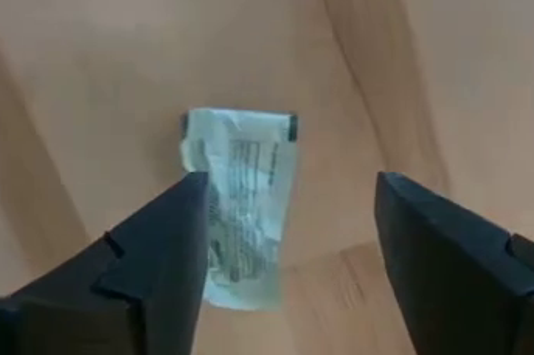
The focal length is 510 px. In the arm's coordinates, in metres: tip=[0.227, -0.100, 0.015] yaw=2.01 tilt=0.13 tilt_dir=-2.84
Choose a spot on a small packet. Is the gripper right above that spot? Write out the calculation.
Small packet: at (239, 141)
Where the gripper would land: (295, 162)
Gap right in the picture ~ -0.014 m
Gap up in the picture ~ 0.007 m
Picture right, in the arm's axes = (cos(yaw), sin(yaw)) = (cos(2.01), sin(2.01)) = (-0.425, 0.905)
Picture up, in the arm's axes = (-sin(yaw), cos(yaw)) = (-0.905, -0.425)
Move = gap right * picture right + gap up * picture up = -0.014 * (-0.425, 0.905) + 0.007 * (-0.905, -0.425) = (0.000, -0.016) m
Goal = tip + move = (0.227, -0.100) + (0.000, -0.016) = (0.227, -0.116) m
Distance to move = sqrt(0.000**2 + (-0.016)**2) = 0.016 m
Lined up (within 0.02 m)? 0.016 < 0.02, so yes
